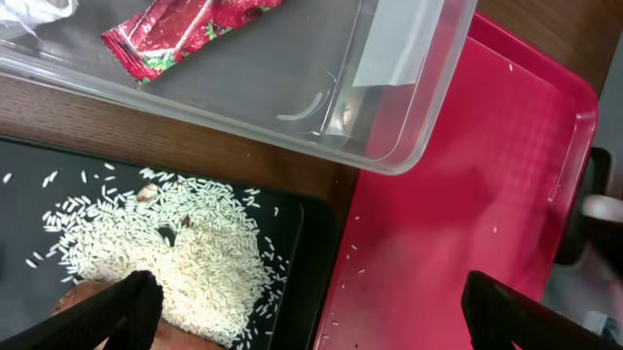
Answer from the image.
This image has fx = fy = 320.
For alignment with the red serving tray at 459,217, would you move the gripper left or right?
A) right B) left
A)
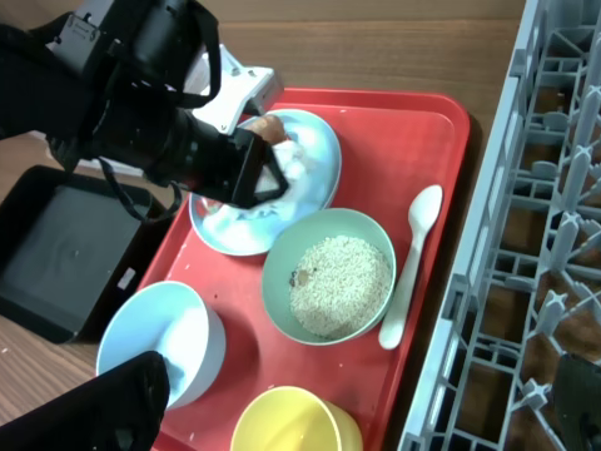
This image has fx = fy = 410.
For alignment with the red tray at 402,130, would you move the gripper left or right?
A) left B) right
B)
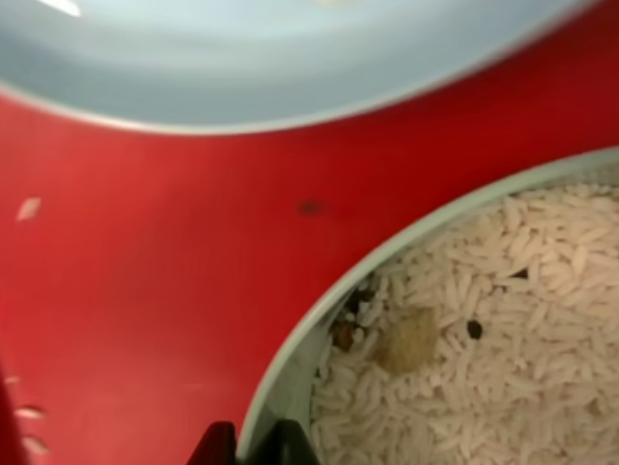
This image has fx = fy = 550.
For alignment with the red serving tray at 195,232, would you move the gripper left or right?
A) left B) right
A)
